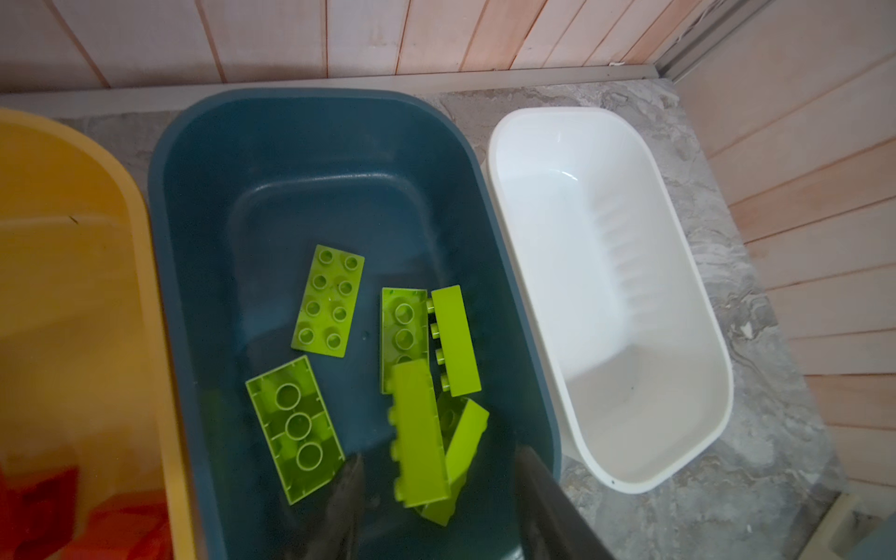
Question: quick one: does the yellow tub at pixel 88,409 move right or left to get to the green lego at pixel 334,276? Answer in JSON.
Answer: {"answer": "right"}

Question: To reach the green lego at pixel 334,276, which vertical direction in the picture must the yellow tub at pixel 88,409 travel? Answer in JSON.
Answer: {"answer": "up"}

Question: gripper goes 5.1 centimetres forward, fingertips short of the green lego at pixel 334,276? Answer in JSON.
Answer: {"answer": true}

